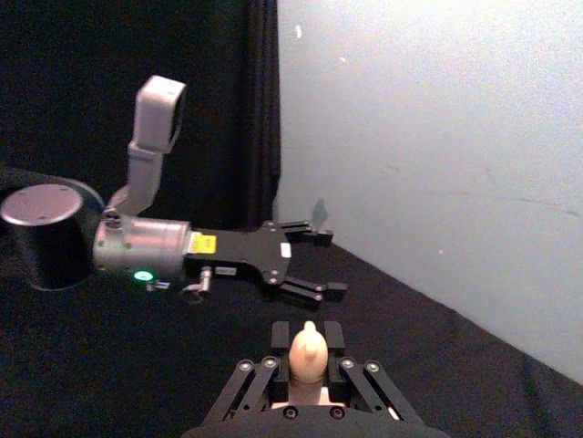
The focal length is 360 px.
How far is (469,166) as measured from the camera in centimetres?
47.6

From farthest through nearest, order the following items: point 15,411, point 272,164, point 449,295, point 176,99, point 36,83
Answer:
point 272,164
point 36,83
point 449,295
point 15,411
point 176,99

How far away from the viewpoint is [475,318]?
491 millimetres

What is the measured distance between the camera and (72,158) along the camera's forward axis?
0.795m

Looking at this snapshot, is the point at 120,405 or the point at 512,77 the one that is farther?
the point at 512,77

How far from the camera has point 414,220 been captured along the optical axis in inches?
22.54

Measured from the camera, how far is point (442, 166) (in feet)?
1.690

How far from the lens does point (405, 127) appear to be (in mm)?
567

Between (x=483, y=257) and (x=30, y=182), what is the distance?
1.711 ft

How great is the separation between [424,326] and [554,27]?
36.9cm

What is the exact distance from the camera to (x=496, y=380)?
37.6 centimetres

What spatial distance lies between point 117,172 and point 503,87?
78.5 centimetres

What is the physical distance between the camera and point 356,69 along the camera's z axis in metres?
0.658

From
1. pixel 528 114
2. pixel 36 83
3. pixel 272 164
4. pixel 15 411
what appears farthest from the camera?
pixel 272 164

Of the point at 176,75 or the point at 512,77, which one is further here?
the point at 176,75

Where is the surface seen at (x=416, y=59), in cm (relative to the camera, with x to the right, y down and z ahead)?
(19.1, -23.9, 53.5)

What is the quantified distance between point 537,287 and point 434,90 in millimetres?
294

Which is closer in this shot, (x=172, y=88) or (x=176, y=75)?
(x=172, y=88)

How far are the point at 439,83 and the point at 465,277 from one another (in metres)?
0.276

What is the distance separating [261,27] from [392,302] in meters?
0.736

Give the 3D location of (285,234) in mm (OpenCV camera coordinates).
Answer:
(-4, 15, 371)

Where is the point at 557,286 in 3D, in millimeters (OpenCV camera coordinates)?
(298, 75, 395)

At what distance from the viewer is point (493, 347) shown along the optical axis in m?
0.429
